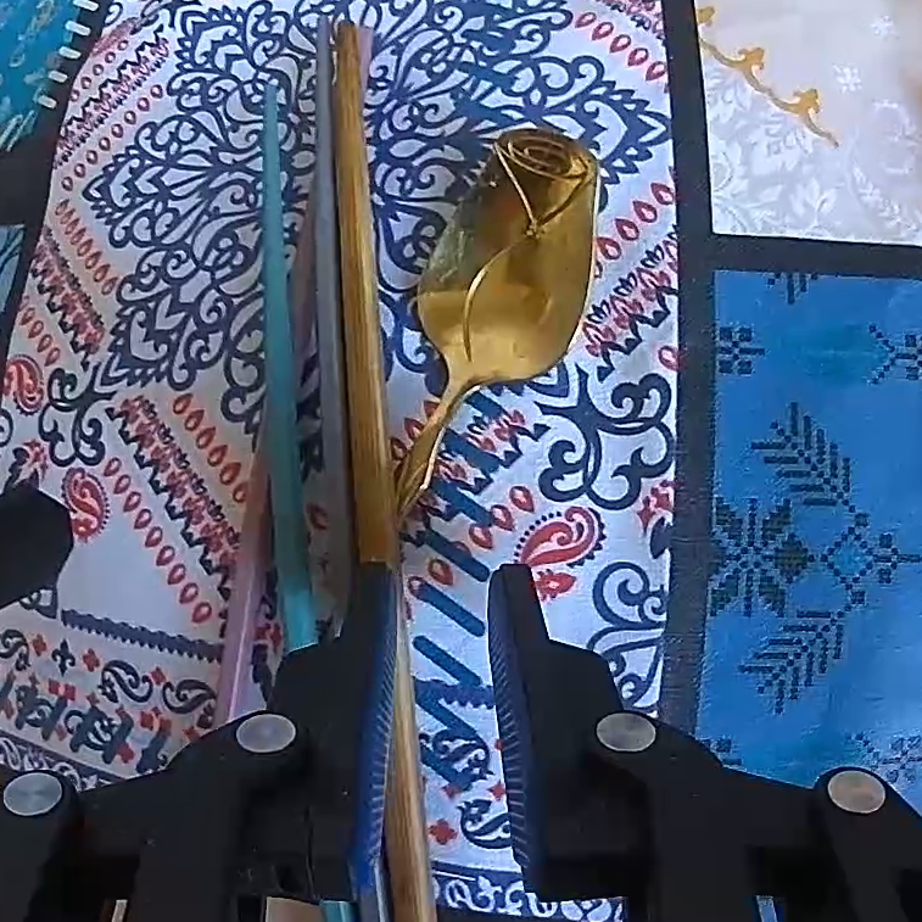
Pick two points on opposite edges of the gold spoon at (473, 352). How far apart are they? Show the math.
Actual size ~ 7.7 cm
Opposite edges: (396, 508), (578, 144)
Size in the image = sqrt((578 - 396)**2 + (508 - 144)**2) = 407 px
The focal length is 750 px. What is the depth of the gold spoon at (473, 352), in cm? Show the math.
Distance from the camera = focal length * actual size / size in the image = 750 * 7.7 / 407 = 14.2 cm
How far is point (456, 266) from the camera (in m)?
0.137
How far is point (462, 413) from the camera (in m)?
0.145
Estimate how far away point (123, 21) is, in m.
0.200
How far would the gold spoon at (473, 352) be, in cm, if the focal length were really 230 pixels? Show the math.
Distance from the camera = focal length * actual size / size in the image = 230 * 7.7 / 407 = 4.4 cm
